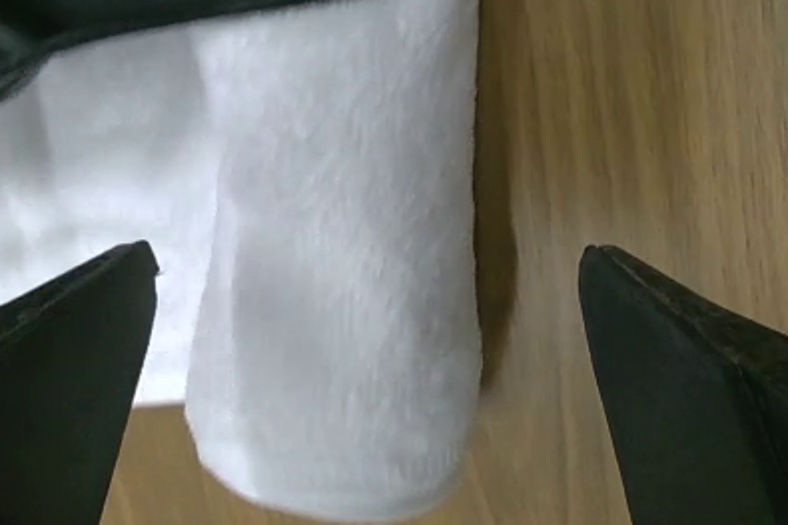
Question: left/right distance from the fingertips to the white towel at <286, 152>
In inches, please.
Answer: left 0.8

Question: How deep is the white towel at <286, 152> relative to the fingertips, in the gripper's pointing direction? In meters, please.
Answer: 0.036

